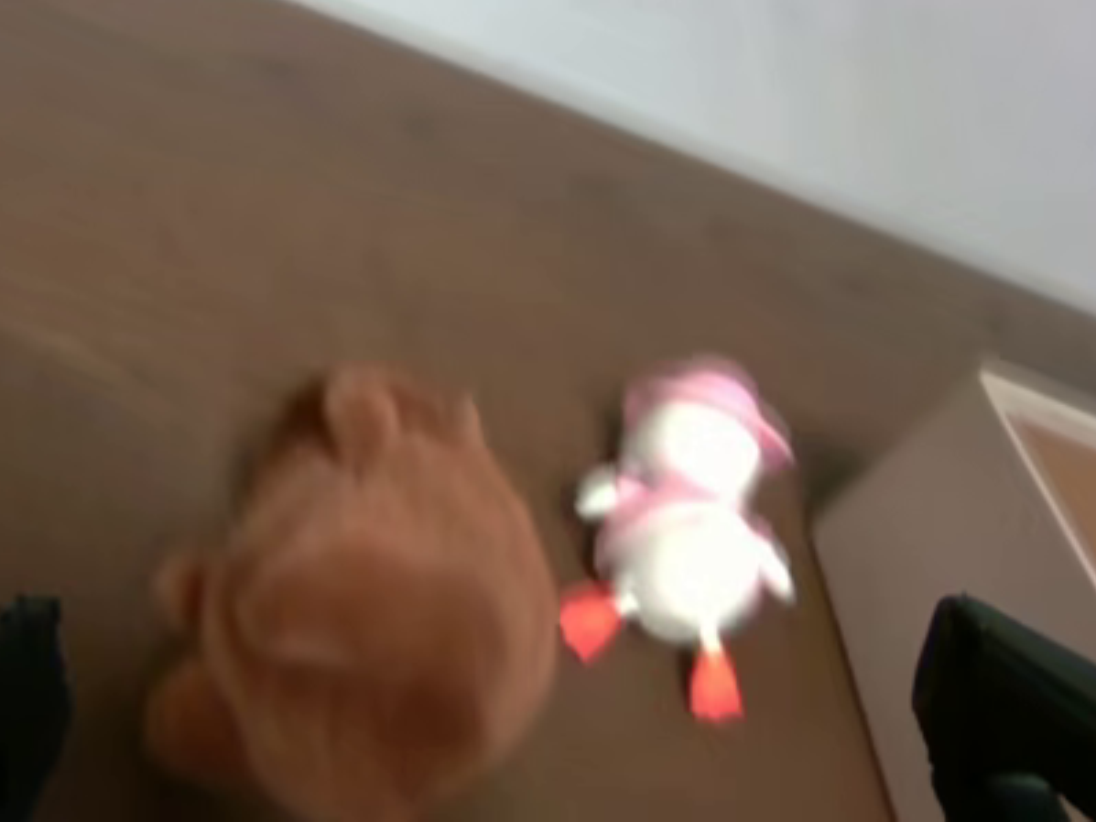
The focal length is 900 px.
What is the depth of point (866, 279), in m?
0.602
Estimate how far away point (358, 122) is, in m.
0.480
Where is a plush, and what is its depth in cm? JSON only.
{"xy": [366, 614], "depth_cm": 18.1}
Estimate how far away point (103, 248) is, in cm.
33.6
